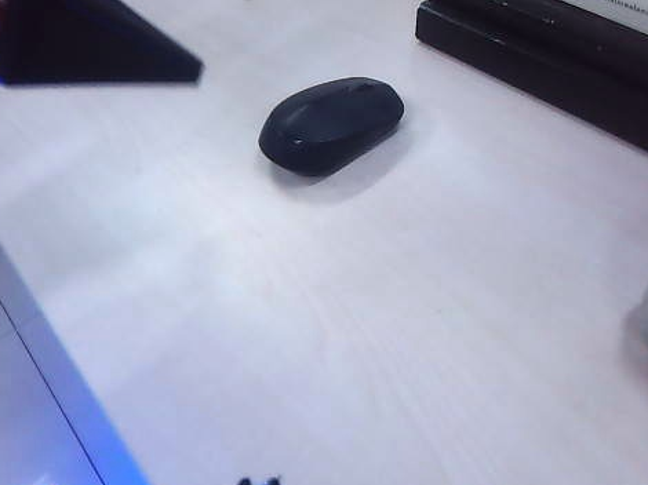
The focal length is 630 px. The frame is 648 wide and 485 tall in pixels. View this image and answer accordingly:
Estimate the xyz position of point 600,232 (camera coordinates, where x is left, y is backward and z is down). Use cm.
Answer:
(-15.0, -34.3, -0.6)

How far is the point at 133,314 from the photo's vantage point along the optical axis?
35.5 centimetres

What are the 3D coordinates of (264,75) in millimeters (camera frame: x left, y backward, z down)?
(46, -484, -130)

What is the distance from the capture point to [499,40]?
1.371 feet

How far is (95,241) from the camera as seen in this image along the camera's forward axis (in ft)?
1.301

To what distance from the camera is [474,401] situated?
0.293 metres

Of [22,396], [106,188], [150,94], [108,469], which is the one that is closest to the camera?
[106,188]

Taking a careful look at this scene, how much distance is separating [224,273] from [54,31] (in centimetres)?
15.6

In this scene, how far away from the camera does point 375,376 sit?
1.010 ft

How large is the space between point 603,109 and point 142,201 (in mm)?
295

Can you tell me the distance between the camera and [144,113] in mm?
476

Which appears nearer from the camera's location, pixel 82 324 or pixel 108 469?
pixel 82 324

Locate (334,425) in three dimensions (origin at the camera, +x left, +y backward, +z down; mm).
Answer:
(-5, -295, 86)

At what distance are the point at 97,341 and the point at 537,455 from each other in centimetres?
23.3

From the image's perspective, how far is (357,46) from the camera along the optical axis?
48.9 centimetres

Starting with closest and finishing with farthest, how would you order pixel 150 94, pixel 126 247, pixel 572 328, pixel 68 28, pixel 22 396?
pixel 68 28, pixel 572 328, pixel 126 247, pixel 150 94, pixel 22 396

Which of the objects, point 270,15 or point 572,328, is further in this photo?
point 270,15

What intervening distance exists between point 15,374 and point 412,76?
1.124m

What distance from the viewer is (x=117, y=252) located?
0.388 m

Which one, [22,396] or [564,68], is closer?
[564,68]

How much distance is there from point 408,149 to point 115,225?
19.6cm

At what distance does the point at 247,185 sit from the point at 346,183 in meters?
0.066

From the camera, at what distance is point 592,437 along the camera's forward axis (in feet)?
0.901
